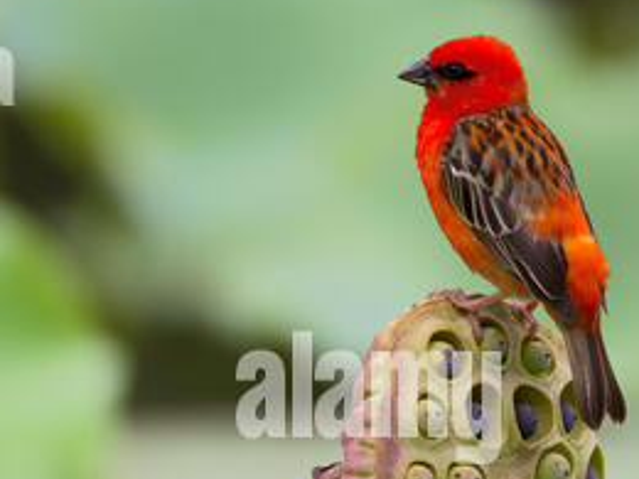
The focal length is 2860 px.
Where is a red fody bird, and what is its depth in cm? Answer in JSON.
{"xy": [514, 202], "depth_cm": 87.1}
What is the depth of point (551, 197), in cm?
86.0
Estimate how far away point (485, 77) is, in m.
0.882
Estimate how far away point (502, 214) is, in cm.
86.9
